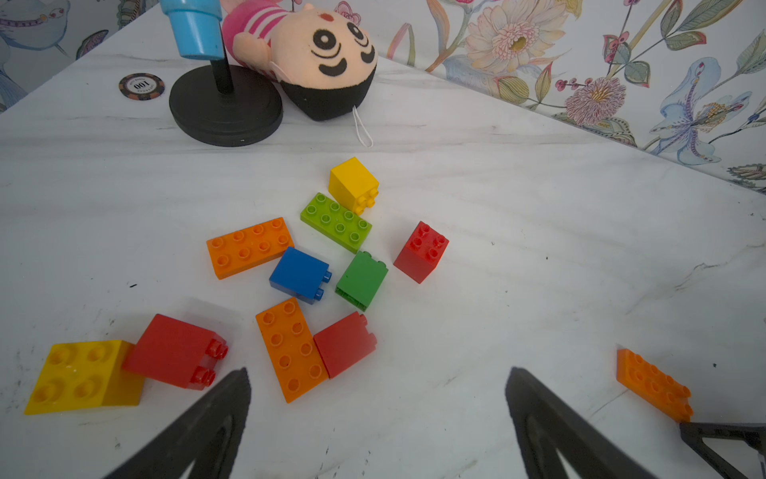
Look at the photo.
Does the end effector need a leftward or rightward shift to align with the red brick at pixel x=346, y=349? left
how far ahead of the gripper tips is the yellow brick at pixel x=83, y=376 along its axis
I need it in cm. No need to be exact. approx. 3cm
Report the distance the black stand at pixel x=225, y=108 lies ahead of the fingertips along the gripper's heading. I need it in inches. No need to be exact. approx. 10in
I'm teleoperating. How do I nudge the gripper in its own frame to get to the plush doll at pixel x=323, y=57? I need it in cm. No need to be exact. left by 5cm, up by 11cm, forward by 24cm
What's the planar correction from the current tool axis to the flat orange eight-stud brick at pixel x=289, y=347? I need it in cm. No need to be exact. left by 7cm, down by 7cm
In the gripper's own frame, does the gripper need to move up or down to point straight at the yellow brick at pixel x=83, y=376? down
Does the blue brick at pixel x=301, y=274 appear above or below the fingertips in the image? above
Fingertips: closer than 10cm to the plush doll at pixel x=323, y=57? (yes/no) no
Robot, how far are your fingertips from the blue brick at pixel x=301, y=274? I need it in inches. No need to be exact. approx. 6in
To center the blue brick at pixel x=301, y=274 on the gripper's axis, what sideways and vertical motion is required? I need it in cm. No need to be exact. left by 6cm, down by 4cm
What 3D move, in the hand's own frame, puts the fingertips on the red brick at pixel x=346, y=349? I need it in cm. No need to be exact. left by 3cm, down by 8cm, forward by 8cm
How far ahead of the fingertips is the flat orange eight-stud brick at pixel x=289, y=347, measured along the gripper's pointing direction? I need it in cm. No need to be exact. approx. 8cm
